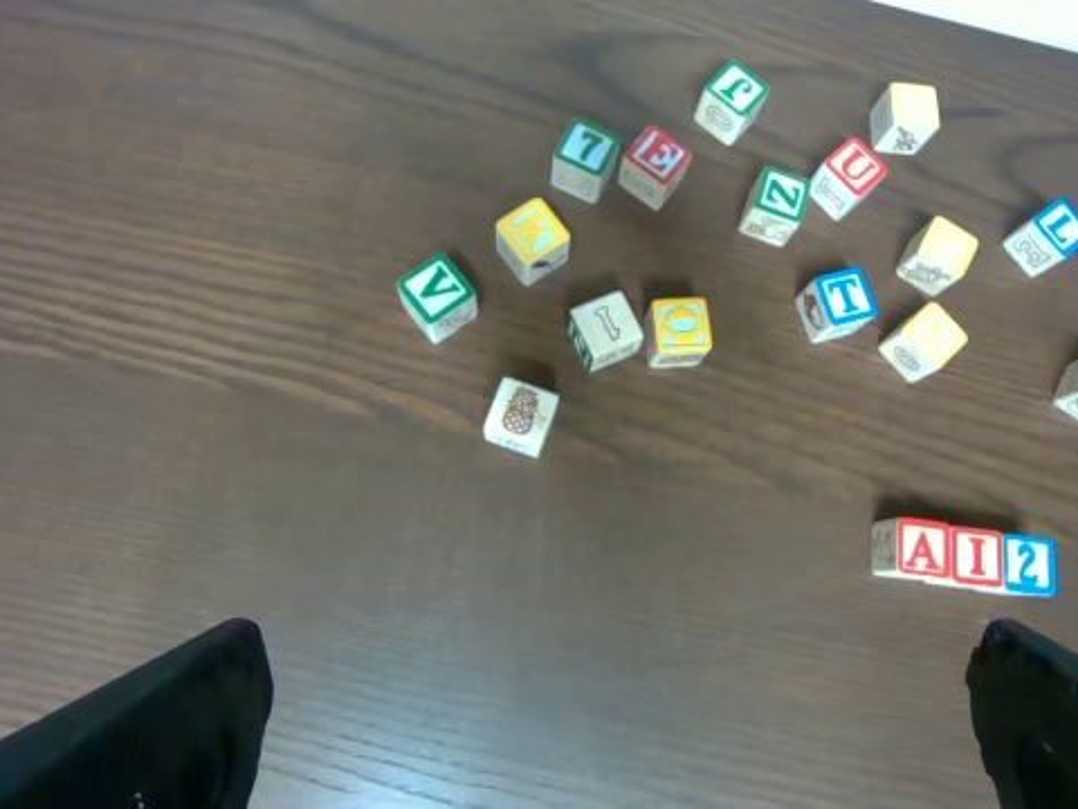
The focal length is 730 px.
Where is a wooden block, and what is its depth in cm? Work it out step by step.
Position in the image: (436, 295)
Opposite edges: (418, 266), (459, 328)
Apparent span = sqrt((459 - 418)**2 + (328 - 266)**2) = 74 px
Real span ~ 3.8 cm
Depth = focal length * real span / apparent span = 730 * 3.8 / 74 = 37.5 cm
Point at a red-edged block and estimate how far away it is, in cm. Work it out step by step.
Position in the image: (975, 540)
Opposite edges: (978, 529), (978, 587)
Apparent span = 587 - 529 = 58 px
Real span ~ 3.0 cm
Depth = focal length * real span / apparent span = 730 * 3.0 / 58 = 37.8 cm
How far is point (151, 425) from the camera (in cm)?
37.2
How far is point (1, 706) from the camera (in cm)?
33.3
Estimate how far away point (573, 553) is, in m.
0.384
